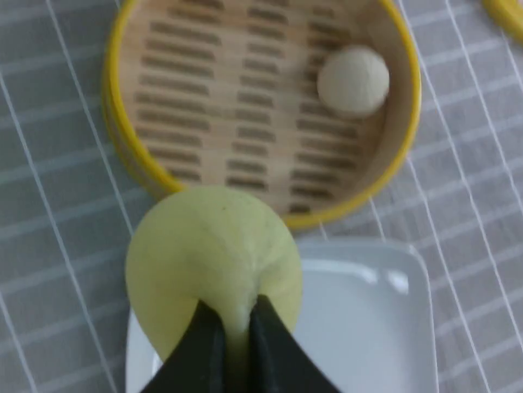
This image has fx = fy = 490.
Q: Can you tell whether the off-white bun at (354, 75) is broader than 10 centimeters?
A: No.
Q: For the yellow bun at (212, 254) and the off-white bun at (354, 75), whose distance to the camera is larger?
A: off-white bun
